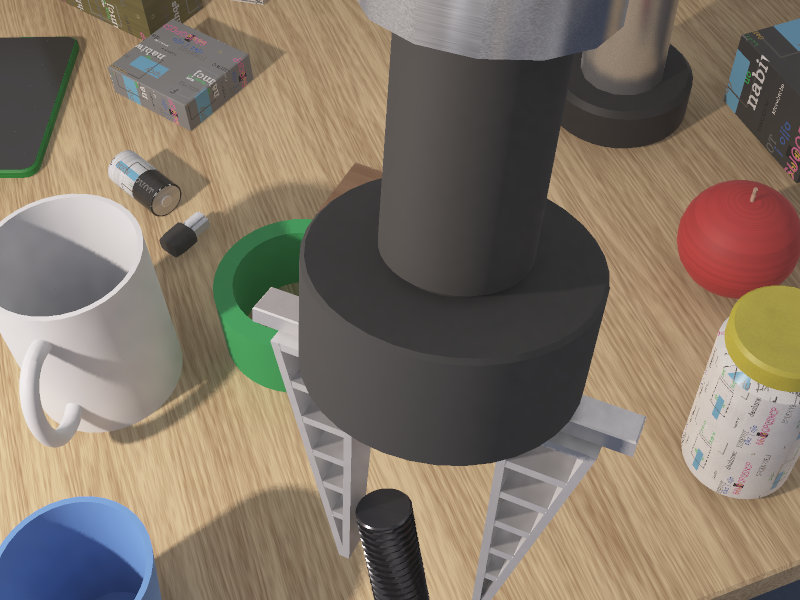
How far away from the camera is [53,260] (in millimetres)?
617

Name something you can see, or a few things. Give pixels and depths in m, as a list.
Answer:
- plug (184, 234): 0.696 m
- box (181, 74): 0.780 m

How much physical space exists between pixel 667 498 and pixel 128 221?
338 millimetres

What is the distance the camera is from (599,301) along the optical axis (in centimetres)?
26.2

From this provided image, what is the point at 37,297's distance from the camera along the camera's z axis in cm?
62.3

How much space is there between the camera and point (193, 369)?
25.30 inches

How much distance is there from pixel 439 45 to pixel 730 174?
1.886ft

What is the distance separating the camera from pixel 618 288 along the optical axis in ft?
2.205

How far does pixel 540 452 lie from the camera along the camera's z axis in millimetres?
300

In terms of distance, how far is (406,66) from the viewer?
226 millimetres

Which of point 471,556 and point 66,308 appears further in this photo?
point 66,308

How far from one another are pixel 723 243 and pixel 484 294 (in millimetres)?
402

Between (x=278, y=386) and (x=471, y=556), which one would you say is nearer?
(x=471, y=556)

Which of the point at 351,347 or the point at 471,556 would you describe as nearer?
the point at 351,347

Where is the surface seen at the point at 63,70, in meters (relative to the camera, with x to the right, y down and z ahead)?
(-0.264, -0.180, 0.814)

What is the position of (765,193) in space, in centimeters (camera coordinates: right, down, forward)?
(22.1, -6.4, 62.8)

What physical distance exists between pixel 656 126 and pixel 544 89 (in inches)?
21.25

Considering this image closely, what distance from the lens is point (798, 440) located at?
527 millimetres
